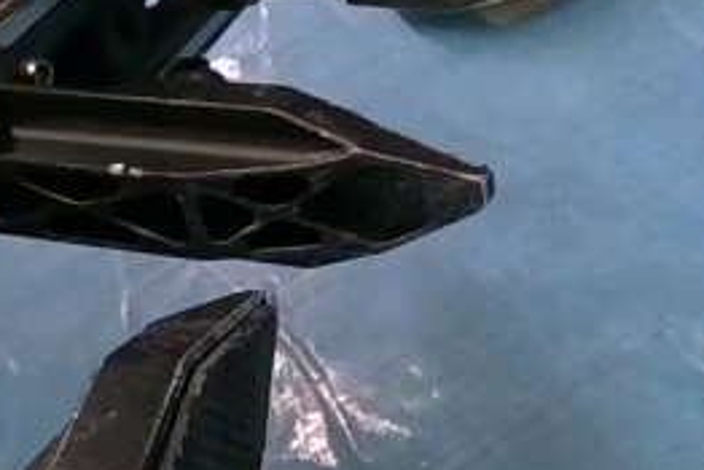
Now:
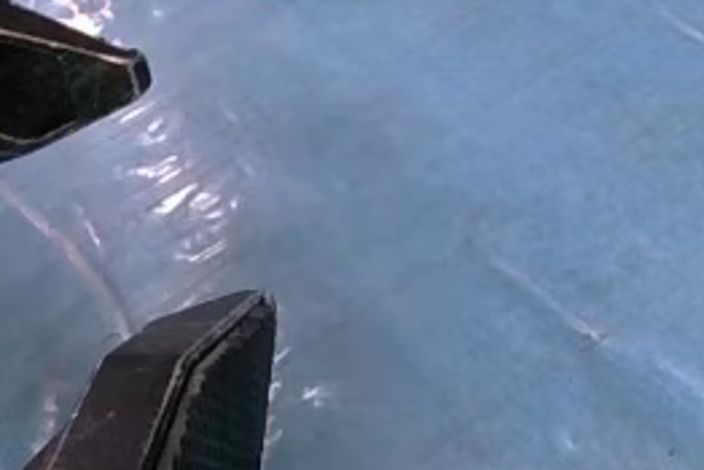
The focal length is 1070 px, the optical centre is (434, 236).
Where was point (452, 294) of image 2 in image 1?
[647, 387]
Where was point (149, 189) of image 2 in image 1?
hidden
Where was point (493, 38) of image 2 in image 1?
[660, 121]
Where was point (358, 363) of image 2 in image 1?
[562, 453]
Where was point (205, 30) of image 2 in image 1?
[370, 96]
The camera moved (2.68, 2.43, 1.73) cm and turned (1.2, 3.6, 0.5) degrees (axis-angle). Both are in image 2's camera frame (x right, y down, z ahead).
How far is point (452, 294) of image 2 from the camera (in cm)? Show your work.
Match in image 1: (647, 387)
Lens distortion: small
With the camera's turn undone = (647, 387) rotated by (-1.2, -3.6, -0.5) degrees = (580, 407)
Disparity in x = 580 - 452 = 128 px
Pixels from centre = 580 - 434 = 146 px
Depth = (focal length × move right - pixels from centre × move ahead) / disparity = (1070 × 2.68 - 146 × 1.73) / 128 = (2867.6 - 252.58) / 128 = 2615.02 / 128 = 20.4 cm
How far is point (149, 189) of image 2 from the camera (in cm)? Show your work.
Match in image 1: hidden, so can't triangulate
Estimated depth ≈ 26.4 cm
